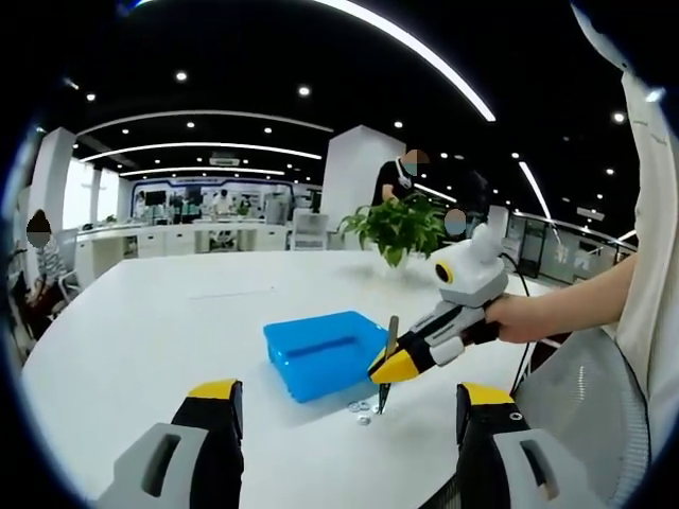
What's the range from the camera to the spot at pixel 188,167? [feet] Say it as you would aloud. thirteen feet
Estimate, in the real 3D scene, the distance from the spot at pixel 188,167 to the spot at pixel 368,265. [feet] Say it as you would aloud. eighteen feet
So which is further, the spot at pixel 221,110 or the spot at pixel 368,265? the spot at pixel 221,110
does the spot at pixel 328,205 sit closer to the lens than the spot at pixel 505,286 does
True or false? false
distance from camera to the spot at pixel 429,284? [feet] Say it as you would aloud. three feet
